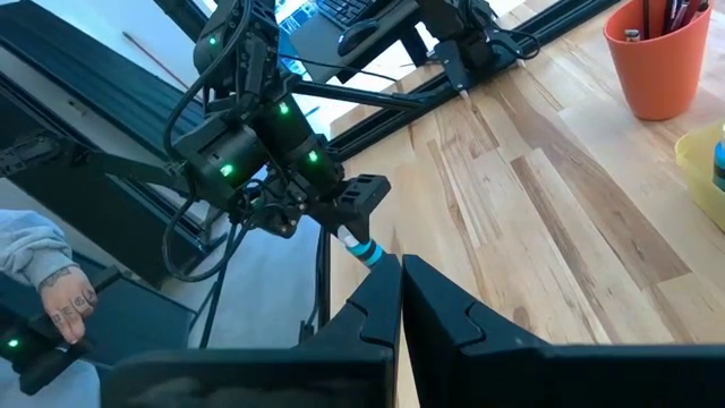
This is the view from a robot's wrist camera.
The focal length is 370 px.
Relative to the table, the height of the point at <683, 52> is 9.3 cm.
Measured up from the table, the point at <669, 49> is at 10.5 cm.
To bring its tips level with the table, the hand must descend 30.1 cm.
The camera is 38.4 cm above the table.
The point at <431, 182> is 0.0 cm above the table.
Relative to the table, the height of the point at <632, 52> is 11.1 cm.
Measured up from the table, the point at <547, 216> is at 0.0 cm.
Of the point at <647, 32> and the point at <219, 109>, the point at <219, 109> is higher.
